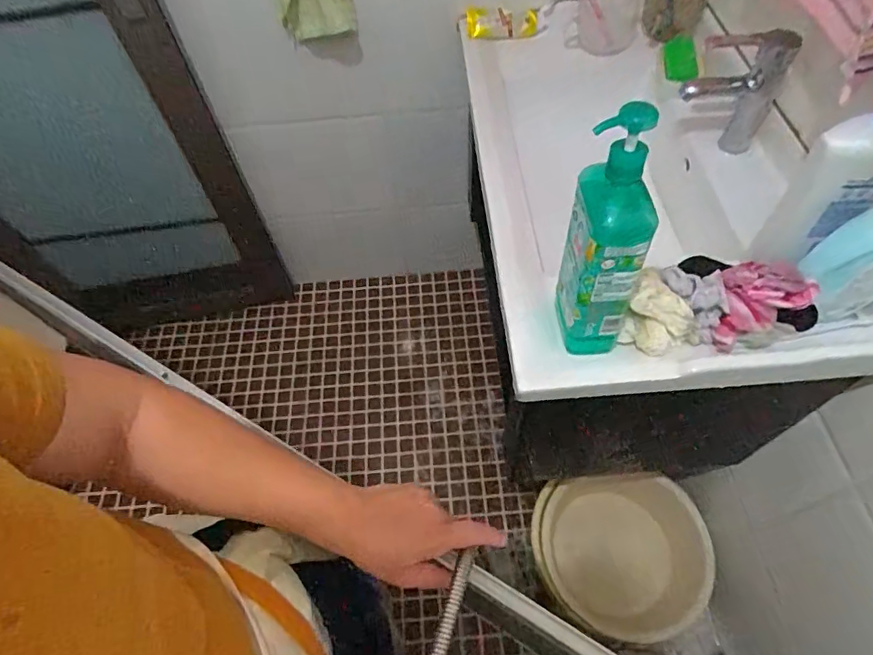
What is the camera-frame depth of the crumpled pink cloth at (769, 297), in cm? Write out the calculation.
Edges: (711, 340), (816, 283)
Physical size parallel to the image plane ~ 13.8 cm
Apparent size = sqrt((816 - 711)**2 + (340 - 283)**2) = 119 px
Focal length ~ 520 px
Distance from the camera = focal length * physical size / apparent size = 520 * 13.8 / 119 = 60.3 cm
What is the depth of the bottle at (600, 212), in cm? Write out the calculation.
Edges: (638, 100), (587, 355)
Physical size parallel to the image plane ~ 26.4 cm
Apparent size = sqrt((638 - 587)**2 + (355 - 100)**2) = 260 px
Distance from the camera = focal length * physical size / apparent size = 520 * 26.4 / 260 = 52.8 cm
